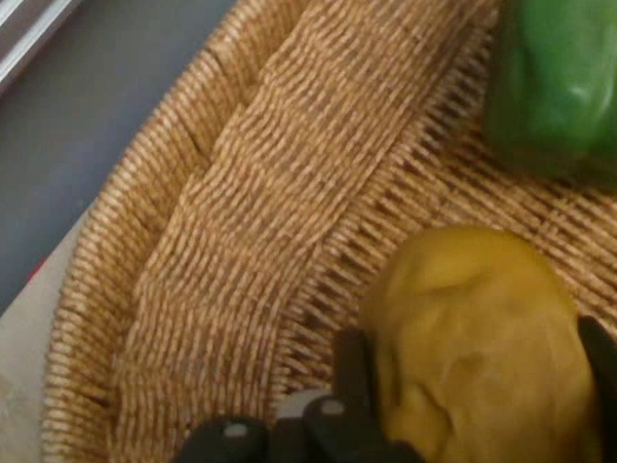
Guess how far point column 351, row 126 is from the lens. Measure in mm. Approximately 274 mm.
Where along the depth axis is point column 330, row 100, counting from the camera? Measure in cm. Approximately 27.6 cm.
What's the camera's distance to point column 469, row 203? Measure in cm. Approximately 26.6 cm.
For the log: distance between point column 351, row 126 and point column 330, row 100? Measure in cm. Approximately 1.1 cm.
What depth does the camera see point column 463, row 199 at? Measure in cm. Approximately 26.7 cm.
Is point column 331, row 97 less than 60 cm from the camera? Yes.
